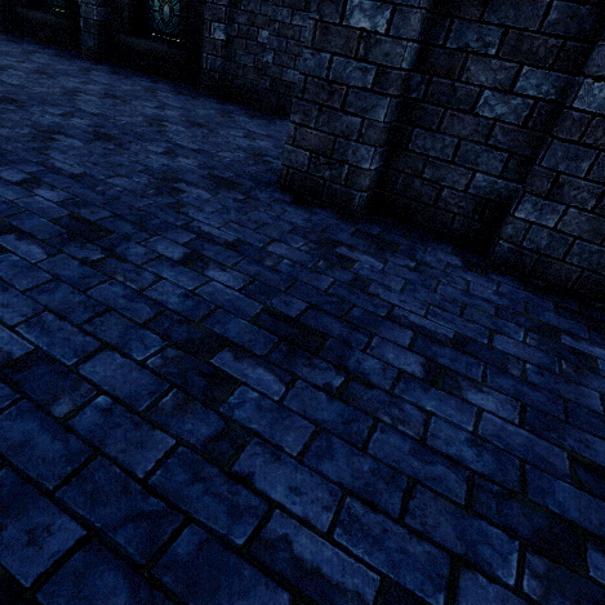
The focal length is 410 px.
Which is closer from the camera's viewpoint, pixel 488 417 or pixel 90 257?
pixel 488 417

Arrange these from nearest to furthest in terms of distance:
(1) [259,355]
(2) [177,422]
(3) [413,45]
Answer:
(2) [177,422] < (1) [259,355] < (3) [413,45]

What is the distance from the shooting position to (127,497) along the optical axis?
1.24 meters

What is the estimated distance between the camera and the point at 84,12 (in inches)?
298

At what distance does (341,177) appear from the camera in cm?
353

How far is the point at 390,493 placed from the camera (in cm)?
148

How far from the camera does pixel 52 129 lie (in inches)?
153

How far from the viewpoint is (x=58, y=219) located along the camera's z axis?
2.49 metres

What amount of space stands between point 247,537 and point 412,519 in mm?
556

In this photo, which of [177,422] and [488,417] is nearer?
[177,422]

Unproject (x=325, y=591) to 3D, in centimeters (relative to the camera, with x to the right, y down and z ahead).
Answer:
(6, 80, 117)

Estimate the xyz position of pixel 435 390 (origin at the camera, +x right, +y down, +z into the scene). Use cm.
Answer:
(61, 40, 198)

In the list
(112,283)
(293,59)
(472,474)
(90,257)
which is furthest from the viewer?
(293,59)

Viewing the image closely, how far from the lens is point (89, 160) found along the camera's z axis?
3.43m

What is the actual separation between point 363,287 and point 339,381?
91cm

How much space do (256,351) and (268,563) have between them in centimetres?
89

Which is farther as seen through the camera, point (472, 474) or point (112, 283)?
point (112, 283)

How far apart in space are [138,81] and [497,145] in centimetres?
631

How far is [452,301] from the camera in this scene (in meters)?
2.74

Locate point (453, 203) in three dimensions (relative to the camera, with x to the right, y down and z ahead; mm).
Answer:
(1242, -833, 3524)

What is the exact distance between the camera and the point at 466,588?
4.20 ft

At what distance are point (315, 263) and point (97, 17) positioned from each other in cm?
818

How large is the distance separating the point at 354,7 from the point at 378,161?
3.65 feet
